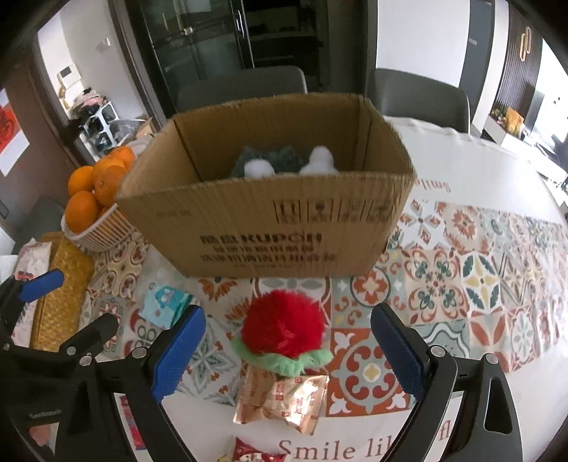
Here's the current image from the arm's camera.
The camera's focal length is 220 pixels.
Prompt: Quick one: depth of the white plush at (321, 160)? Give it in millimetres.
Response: 199mm.

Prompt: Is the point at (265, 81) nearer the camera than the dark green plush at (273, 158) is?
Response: No.

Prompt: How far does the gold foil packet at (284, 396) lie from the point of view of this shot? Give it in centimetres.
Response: 16.2cm.

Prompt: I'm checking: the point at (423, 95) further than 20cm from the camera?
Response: Yes.

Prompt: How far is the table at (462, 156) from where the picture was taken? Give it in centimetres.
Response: 35.5cm.

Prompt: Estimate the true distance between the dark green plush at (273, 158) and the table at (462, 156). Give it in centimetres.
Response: 44.7cm.

